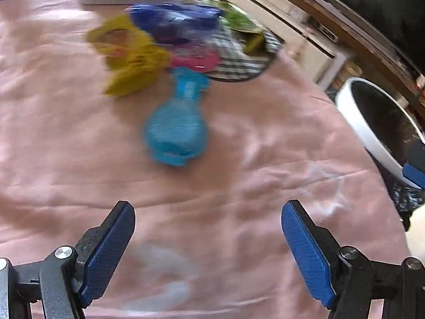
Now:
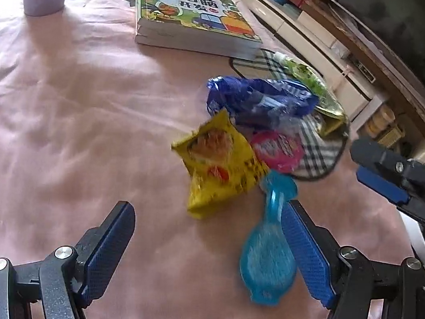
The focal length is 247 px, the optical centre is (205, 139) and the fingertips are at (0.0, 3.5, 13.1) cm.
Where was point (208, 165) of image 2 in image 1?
[111, 48]
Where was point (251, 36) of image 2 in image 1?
out of view
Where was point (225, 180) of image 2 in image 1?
[125, 57]
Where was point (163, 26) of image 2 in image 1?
out of view
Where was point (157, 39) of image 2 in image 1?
out of view
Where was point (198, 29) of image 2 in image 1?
out of view
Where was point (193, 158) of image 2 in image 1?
[101, 48]
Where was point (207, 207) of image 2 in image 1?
[118, 88]
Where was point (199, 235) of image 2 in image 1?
[113, 112]
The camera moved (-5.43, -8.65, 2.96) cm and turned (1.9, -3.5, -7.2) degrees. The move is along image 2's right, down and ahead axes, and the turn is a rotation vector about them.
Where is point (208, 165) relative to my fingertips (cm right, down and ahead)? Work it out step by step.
Same point in image 1: (111, 48)
Lens distortion: too large to triangulate
Estimated depth ≈ 14.9 cm
Right of the camera = (x − centre x) × depth / focal length = (208 − 205) × 14.9 / 247 = 0.2 cm
Down from the camera = (y − centre y) × depth / focal length = (165 − 139) × 14.9 / 247 = 1.6 cm
From the fingertips = (right, down, depth) − fingertips = (0.2, 1.6, 14.9) − (0.0, 3.5, 13.1) = (0.2, -1.9, 1.8) cm
Between the fingers? no
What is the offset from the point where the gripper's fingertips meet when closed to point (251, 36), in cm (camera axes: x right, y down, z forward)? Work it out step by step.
Same point in image 1: out of view, so can't triangulate
Estimated depth ≈ 29.4 cm
Right of the camera ≈ 5.9 cm
Down from the camera ≈ -13.3 cm
From the fingertips = (right, down, depth) − fingertips = (5.9, -13.3, 29.4) − (0.0, 3.5, 13.1) = (5.9, -16.8, 16.3) cm
Between the fingers? no
